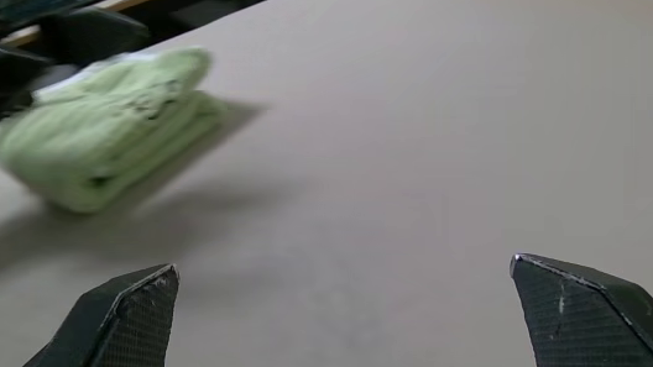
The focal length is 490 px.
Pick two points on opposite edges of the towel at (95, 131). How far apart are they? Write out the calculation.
Actual size ≈ 17.7 cm
Edge pixels: (24, 182), (206, 54)
Size in the image = √((206 − 24)² + (182 − 54)²) = 223 px
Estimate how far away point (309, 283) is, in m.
0.24
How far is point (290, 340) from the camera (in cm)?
21.8
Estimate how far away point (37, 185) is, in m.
0.34
